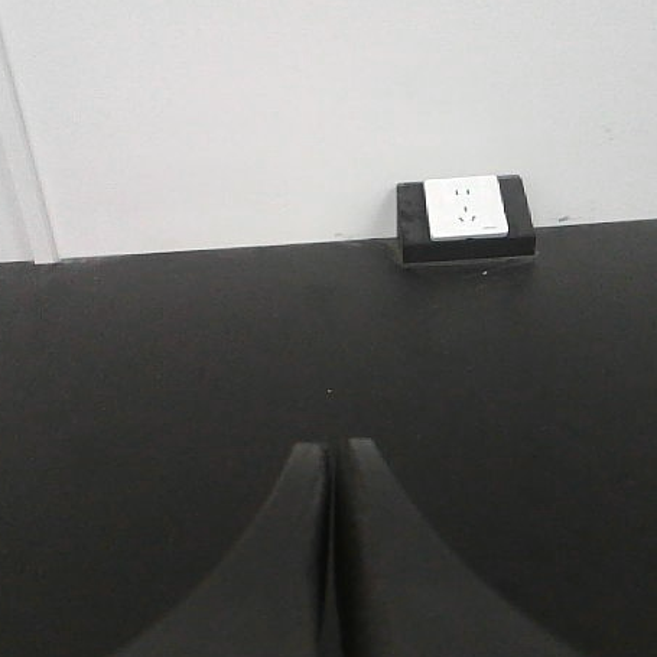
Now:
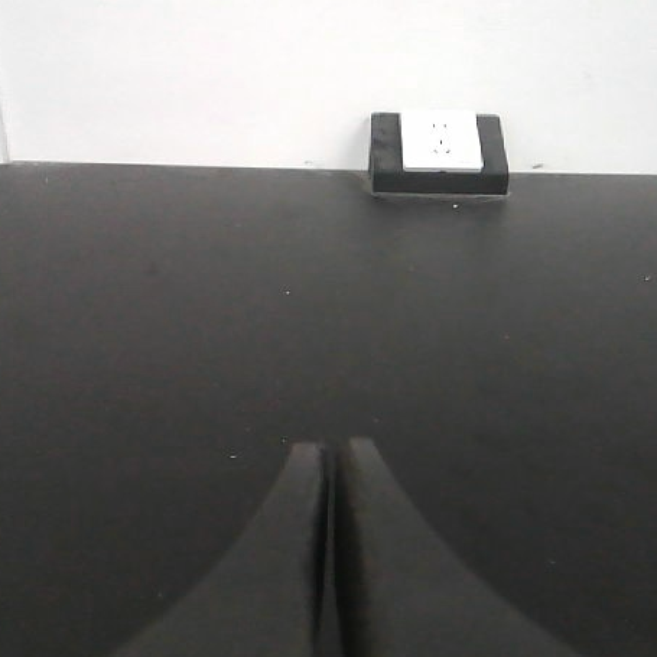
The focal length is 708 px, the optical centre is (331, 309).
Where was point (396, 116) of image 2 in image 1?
[420, 185]
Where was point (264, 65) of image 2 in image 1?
[290, 150]
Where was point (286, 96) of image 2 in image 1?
[313, 175]
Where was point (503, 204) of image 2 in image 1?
[531, 265]
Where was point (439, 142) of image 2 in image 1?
[464, 209]
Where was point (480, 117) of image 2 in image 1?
[501, 179]
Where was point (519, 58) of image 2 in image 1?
[535, 120]
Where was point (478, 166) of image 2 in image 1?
[504, 230]
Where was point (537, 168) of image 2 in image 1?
[564, 220]
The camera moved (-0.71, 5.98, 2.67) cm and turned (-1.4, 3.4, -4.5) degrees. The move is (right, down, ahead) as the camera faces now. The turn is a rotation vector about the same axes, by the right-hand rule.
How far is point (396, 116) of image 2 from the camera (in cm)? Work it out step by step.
Match in image 1: (420, 185)
Lens distortion: small
Corrected for the turn = (420, 185) rotated by (1.4, -3.4, 4.5) degrees = (388, 174)
Disparity in y = 174 - 116 = 58 px
Pixels from centre = 174 - 309 = -135 px
Depth = (focal length * move down - pixels from centre * move ahead) / disparity = (708 * 5.98 - (-135) * 2.67) / 58 = (4233.84 - (-360.45)) / 58 = 4594.29 / 58 = 79.2 cm
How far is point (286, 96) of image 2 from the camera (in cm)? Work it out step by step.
Match in image 1: (313, 175)
Lens distortion: small
Corrected for the turn = (313, 175) rotated by (1.4, -3.4, 4.5) degrees = (282, 154)
Disparity in y = 154 - 96 = 58 px
Pixels from centre = 154 - 309 = -155 px
Depth = (focal length * move down - pixels from centre * move ahead) / disparity = (708 * 5.98 - (-155) * 2.67) / 58 = (4233.84 - (-413.85)) / 58 = 4647.69 / 58 = 80.1 cm
